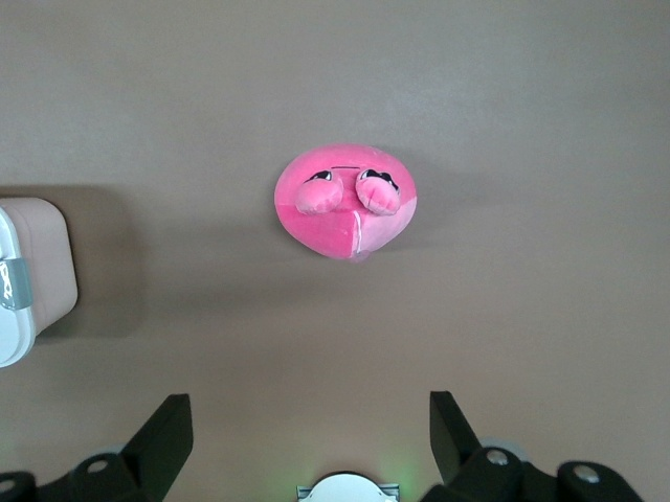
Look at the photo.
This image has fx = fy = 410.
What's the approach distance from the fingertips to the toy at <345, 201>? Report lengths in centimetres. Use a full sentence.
Projected onto the approach axis, the distance from the fingertips to the toy at <345, 201> comes to 31.1 centimetres.
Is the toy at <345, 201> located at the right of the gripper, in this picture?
Yes
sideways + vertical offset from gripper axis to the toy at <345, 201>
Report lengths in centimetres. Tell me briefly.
Shift 2.4 centimetres to the right and 8.3 centimetres up.
